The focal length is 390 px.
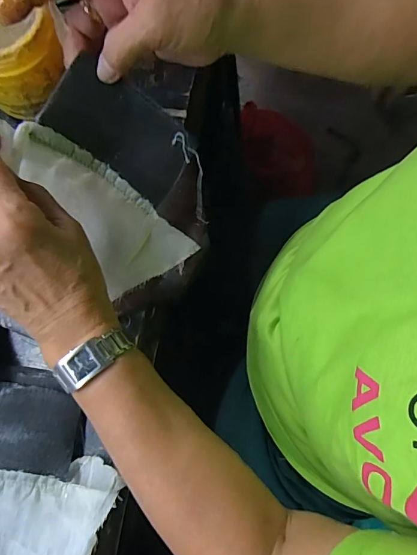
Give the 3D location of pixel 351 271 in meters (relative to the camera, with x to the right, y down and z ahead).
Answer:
(0.100, -0.003, 0.271)

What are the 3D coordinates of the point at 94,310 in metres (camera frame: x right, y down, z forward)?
(-0.075, 0.023, 0.266)

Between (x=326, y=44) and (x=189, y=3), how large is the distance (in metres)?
0.116

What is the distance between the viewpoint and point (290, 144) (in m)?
1.030

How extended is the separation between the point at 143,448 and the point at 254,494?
0.273 feet

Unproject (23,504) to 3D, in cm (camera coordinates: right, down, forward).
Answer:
(-15.2, 18.8, 31.5)

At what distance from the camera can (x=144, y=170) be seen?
0.338 metres

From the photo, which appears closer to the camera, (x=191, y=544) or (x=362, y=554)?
(x=362, y=554)

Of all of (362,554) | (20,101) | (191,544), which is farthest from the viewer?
(20,101)

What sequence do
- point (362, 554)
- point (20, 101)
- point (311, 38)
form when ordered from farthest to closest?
point (20, 101) → point (311, 38) → point (362, 554)

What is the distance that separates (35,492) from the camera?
1.046ft

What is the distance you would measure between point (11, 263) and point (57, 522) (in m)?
0.220

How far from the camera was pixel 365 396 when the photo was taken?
22.5 cm

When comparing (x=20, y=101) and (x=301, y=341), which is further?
(x=20, y=101)

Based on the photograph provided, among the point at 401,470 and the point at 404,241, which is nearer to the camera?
the point at 401,470

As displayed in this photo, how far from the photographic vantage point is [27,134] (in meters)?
0.294

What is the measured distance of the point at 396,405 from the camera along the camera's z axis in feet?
0.667

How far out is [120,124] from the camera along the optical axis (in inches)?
12.49

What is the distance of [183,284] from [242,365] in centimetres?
15.4

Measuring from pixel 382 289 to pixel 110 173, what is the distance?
0.228 metres

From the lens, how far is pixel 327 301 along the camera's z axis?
292 millimetres

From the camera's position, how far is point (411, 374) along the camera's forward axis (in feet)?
0.673

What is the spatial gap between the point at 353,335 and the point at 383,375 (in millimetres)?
42
